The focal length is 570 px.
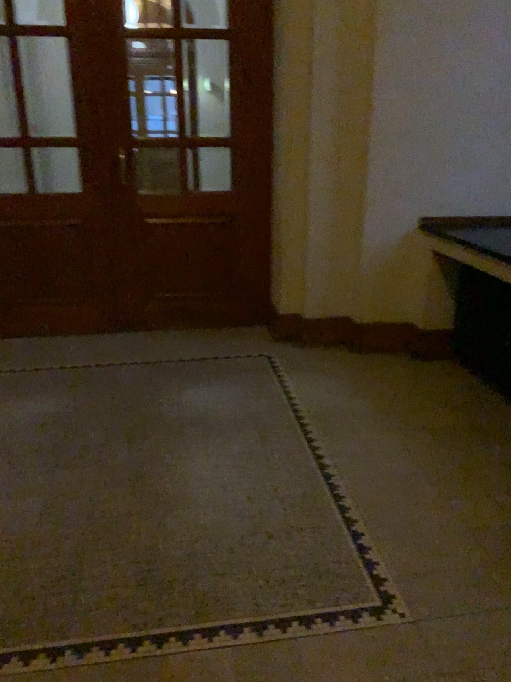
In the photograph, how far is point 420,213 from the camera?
3.80 m

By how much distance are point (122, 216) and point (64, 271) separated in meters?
0.62

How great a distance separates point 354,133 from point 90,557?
2.94 meters

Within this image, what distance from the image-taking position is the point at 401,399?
11.1 ft

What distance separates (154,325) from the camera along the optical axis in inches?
179

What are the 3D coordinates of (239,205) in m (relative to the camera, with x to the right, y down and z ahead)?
(-0.11, -0.98, 4.36)

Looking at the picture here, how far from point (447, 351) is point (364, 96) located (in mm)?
1781

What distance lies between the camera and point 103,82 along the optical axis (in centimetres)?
391

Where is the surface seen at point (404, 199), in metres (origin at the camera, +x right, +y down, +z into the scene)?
(1.00, -0.89, 3.78)

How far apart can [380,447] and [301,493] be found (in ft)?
1.88

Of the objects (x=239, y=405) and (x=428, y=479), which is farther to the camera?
(x=239, y=405)

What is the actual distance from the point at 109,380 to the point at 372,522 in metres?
1.98

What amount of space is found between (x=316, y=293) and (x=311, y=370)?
0.64 m

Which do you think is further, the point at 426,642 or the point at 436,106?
the point at 436,106

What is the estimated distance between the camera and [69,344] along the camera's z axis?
14.1 feet

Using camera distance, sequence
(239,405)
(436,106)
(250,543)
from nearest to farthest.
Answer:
(250,543), (239,405), (436,106)

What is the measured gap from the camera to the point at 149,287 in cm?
445

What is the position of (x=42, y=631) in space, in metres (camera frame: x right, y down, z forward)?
(-0.68, 0.95, 1.82)

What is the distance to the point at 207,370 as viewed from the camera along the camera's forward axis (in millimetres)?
3787

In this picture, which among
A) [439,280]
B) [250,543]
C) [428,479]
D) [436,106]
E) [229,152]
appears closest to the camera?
[250,543]

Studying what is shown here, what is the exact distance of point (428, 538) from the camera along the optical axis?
7.31 ft

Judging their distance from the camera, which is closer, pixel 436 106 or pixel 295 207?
pixel 436 106

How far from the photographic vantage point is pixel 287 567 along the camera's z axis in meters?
2.08
